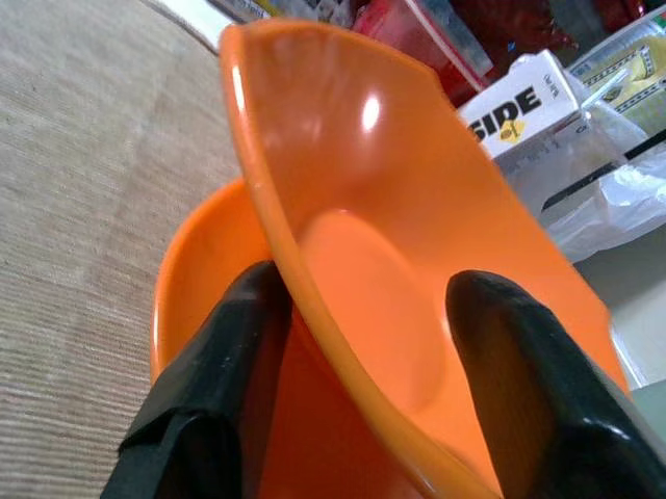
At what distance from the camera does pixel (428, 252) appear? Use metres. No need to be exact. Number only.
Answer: 0.21
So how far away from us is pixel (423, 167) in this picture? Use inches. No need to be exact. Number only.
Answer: 8
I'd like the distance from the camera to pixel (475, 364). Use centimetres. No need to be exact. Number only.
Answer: 9
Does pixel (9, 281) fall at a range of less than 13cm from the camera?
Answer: yes
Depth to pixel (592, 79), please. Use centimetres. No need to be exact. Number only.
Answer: 34
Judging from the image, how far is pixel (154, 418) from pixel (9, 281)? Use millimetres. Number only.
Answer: 66
